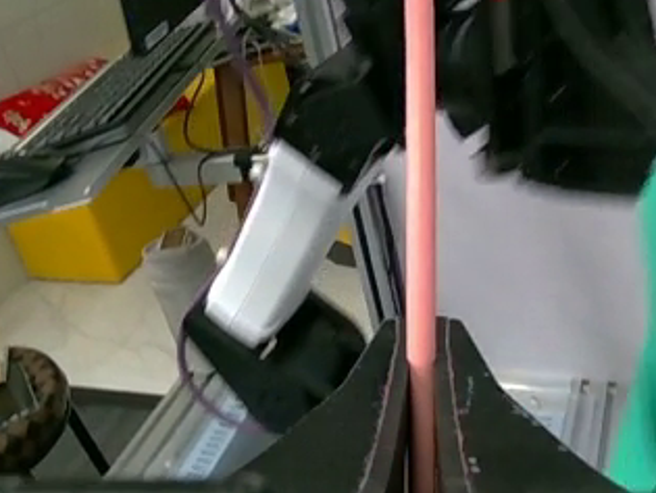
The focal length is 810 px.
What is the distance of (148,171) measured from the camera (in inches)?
35.22

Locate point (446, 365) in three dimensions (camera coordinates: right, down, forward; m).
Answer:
(0.017, 0.017, 0.116)

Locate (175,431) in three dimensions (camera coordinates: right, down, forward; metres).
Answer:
(-0.181, 0.225, 1.016)

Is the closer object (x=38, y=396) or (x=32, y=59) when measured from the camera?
(x=38, y=396)

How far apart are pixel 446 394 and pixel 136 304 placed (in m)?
2.91

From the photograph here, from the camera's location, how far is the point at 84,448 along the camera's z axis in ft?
4.82

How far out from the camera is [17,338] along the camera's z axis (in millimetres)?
2892

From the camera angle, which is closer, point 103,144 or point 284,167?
point 284,167

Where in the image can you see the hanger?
[417,90]

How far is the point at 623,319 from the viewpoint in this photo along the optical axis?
2.701 feet

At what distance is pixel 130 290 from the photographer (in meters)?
3.02

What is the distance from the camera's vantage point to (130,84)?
2.875ft

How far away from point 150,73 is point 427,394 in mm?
817

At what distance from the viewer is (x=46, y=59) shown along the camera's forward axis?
3118 mm

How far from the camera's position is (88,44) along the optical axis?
3283 mm

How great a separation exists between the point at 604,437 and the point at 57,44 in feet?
9.25

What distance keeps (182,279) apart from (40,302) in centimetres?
225.7
